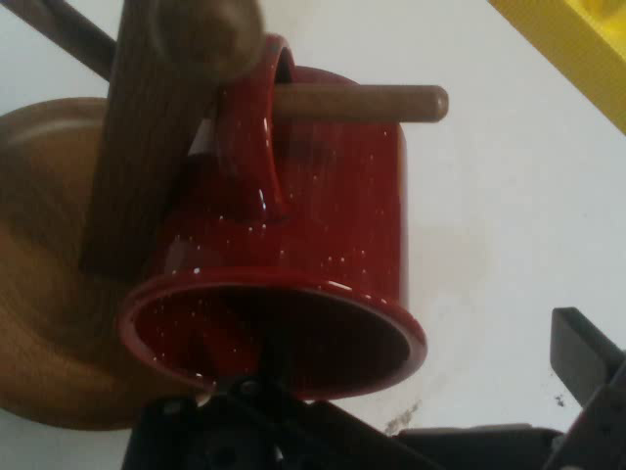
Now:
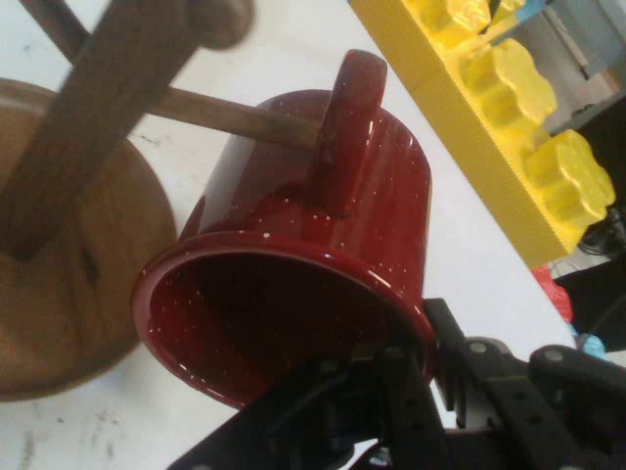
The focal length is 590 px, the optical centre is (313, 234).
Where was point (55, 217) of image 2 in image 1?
[142, 238]
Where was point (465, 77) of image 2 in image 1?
out of view
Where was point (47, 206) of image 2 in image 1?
[131, 229]
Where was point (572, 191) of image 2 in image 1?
out of view
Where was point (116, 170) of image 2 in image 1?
hidden
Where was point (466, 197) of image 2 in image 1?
[581, 110]
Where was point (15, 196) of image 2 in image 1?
[98, 225]
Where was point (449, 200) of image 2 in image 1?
[562, 118]
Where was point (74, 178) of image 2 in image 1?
[148, 199]
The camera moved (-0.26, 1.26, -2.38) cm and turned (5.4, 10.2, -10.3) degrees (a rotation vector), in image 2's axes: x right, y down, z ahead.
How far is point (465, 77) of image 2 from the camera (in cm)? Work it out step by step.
Match in image 1: out of view, so can't triangulate
Depth ≈ 76.5 cm
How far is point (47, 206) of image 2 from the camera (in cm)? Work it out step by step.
Match in image 1: (131, 229)
Lens distortion: small
With the camera's turn undone = (131, 229) rotated by (-5.4, -10.2, 10.3) degrees = (7, 241)
Shift in x = 7 − 47 = -40 px
Pixels from centre = 7 − 313 = -306 px
Depth = (focal length × move right − pixels from centre × move ahead) / shift = (590 × (-0.26) − (-306) × (-2.38)) / (-40) = (-153.4 − 728.28) / (-40) = -881.68 / (-40) = 22.0 cm
